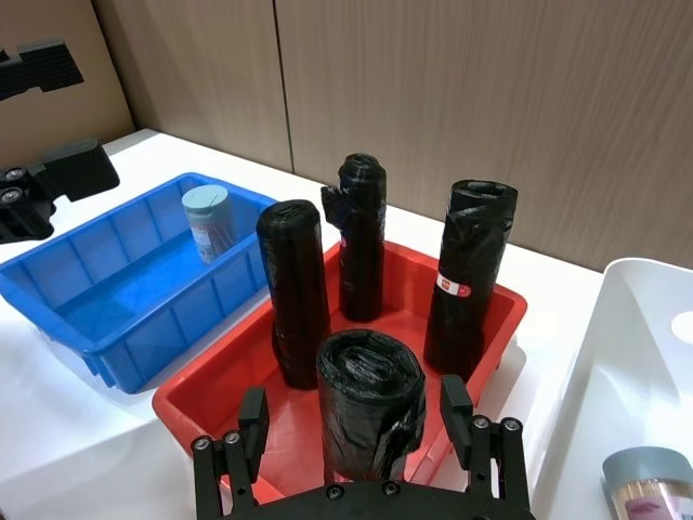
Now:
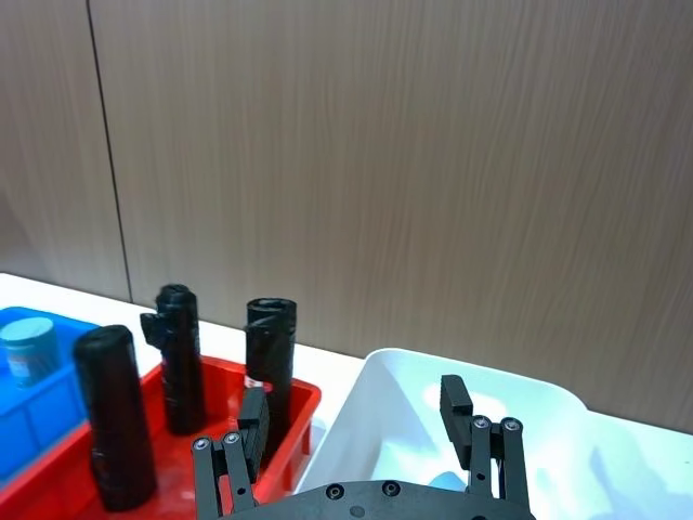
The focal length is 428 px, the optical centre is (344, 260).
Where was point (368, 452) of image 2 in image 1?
[577, 376]
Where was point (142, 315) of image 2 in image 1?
[324, 190]
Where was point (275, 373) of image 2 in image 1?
[478, 275]
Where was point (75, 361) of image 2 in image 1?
[258, 237]
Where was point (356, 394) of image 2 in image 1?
[591, 314]
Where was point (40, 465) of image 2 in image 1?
[231, 339]
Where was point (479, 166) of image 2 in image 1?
out of view
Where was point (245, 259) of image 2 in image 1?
[424, 128]
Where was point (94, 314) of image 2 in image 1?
[259, 184]
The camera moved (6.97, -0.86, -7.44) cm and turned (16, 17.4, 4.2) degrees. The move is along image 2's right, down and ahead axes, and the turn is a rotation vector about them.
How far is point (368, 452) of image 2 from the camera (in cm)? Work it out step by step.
Match in image 1: (577, 376)
Lens distortion: small
With the camera's turn undone = (577, 376) rotated by (-16, -17.4, -4.2) degrees = (456, 483)
Disparity in x = 456 - 368 = 88 px
Pixels from centre = 456 - 344 = 112 px
Depth = (focal length * move right - pixels from centre * move ahead) / disparity = (428 * 6.97 - 112 * (-7.44)) / 88 = (2983.16 - (-833.28)) / 88 = 3816.44 / 88 = 43.4 cm
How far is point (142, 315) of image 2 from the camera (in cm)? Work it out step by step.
Match in image 1: (324, 190)
Lens distortion: small
With the camera's turn undone = (324, 190) rotated by (-16, -17.4, -4.2) degrees = (186, 317)
Disparity in x = 186 - 142 = 44 px
Pixels from centre = 186 - 344 = -158 px
Depth = (focal length * move right - pixels from centre * move ahead) / disparity = (428 * 6.97 - (-158) * (-7.44)) / 44 = (2983.16 - 1175.52) / 44 = 1807.64 / 44 = 41.1 cm
